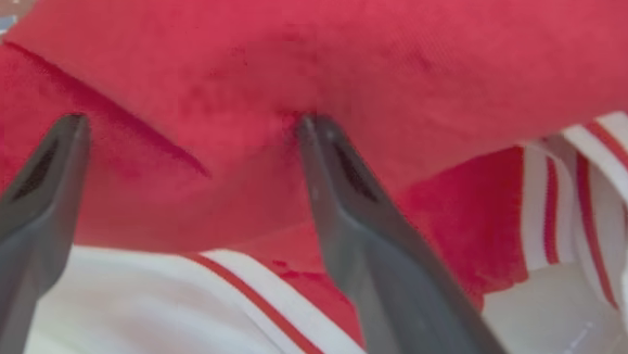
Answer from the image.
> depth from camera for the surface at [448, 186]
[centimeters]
around 16.3 centimeters
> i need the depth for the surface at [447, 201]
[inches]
around 6.5 inches
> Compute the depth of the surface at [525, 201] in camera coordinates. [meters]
around 0.166 meters
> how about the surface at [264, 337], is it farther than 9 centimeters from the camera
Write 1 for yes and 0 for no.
1
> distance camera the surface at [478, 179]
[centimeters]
around 16.6 centimeters
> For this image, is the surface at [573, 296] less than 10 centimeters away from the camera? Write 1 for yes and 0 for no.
0
